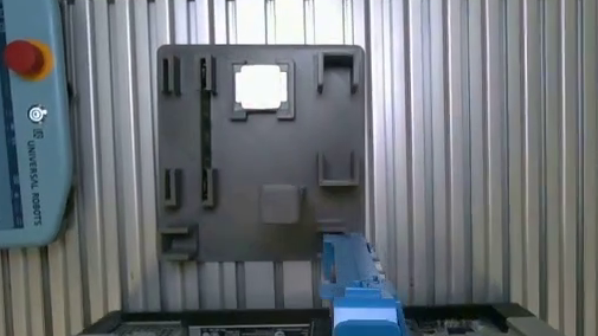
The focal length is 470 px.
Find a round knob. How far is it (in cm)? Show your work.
Pixel: (25, 58)
Opposite edges: (16, 73), (32, 43)
Size in the image = √((32 − 16)² + (73 − 43)²) = 34 px
True size ≈ 3.1 cm
Depth = focal length × true size / size in the image = 470 × 3.1 / 34 = 42.9 cm
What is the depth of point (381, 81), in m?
0.474
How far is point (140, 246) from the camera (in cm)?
47.3
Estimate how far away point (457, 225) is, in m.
0.482
